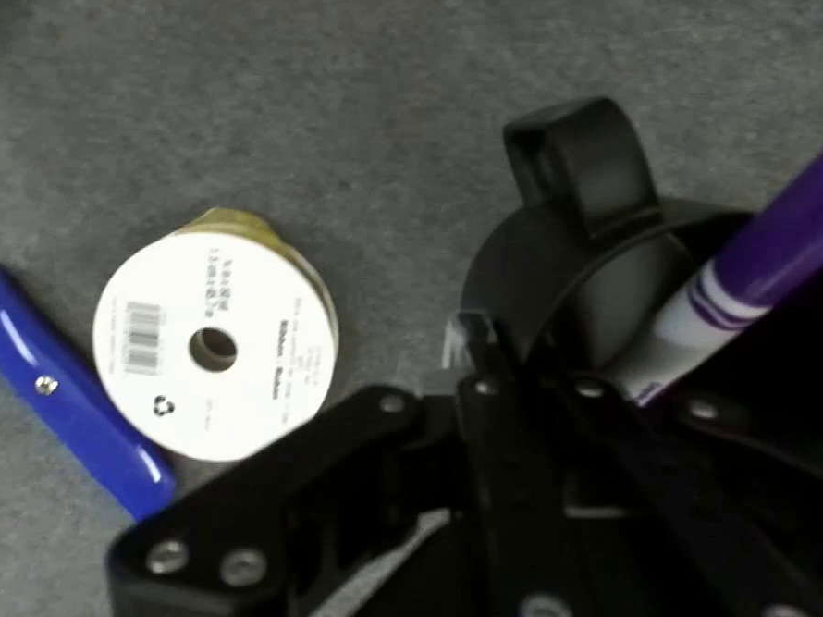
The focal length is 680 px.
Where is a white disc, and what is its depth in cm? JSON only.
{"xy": [207, 401], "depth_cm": 29.2}
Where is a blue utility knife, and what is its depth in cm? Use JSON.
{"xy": [55, 382], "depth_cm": 29.9}
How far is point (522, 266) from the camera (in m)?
0.160
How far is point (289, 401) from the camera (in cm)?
29.0
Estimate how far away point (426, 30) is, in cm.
27.6
